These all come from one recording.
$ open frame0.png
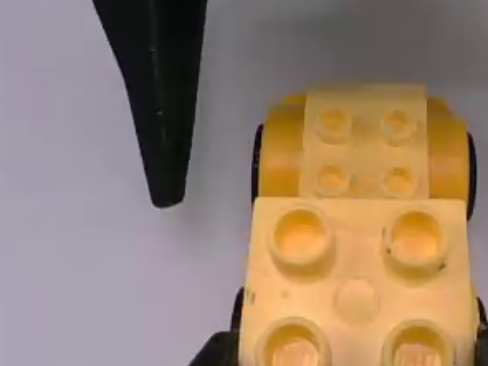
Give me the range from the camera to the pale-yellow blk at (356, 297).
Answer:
3.5 inches.
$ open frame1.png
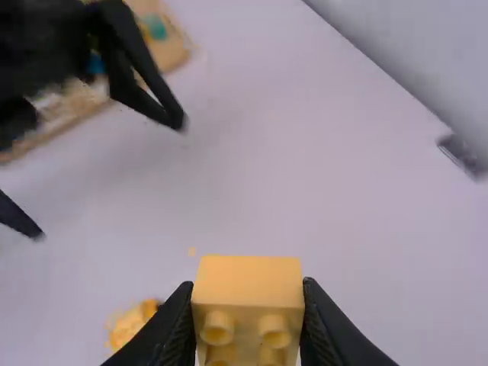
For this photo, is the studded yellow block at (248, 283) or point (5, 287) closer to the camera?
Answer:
The studded yellow block at (248, 283).
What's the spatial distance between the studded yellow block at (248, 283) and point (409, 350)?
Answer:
11.1 inches.
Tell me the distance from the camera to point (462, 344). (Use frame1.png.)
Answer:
10.9 inches.
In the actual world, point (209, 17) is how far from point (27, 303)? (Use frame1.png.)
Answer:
20.0 inches.
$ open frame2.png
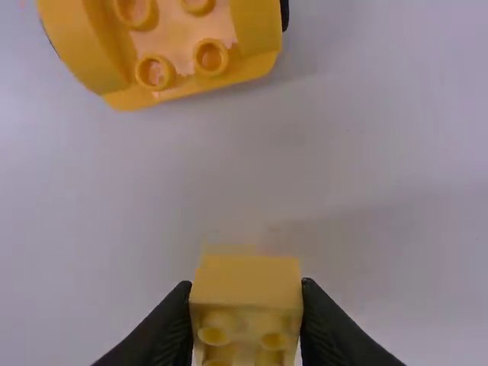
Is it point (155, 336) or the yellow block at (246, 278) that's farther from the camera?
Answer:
The yellow block at (246, 278).
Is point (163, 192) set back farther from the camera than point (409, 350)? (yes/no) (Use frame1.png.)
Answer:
Yes.
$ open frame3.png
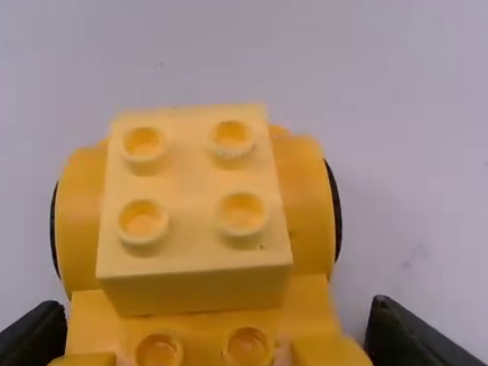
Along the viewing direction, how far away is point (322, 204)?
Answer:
3.4 inches.
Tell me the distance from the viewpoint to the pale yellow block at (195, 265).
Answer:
2.8 inches.
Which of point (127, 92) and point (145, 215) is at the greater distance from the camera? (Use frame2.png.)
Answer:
Point (145, 215).
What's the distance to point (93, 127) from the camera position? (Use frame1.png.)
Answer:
18.0 inches.
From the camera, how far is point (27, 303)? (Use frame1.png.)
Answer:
14.2 inches.
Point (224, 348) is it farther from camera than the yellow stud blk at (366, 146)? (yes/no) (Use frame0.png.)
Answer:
No.
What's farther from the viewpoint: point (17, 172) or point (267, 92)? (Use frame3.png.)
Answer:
Point (267, 92).
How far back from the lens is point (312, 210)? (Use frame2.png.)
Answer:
4.5 inches.
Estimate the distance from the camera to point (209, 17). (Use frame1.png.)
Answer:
20.4 inches.
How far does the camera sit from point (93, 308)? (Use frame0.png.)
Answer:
7.7 inches.
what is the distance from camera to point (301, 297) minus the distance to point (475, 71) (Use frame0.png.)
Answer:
-4.8 inches.
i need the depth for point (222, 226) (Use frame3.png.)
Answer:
2.8 inches.
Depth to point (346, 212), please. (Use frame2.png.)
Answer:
4.5 inches.
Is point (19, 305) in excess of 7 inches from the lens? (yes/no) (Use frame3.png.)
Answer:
No.
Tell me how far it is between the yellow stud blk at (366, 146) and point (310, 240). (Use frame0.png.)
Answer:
2.8 inches.
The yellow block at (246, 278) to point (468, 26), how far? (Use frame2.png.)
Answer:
4.1 inches.
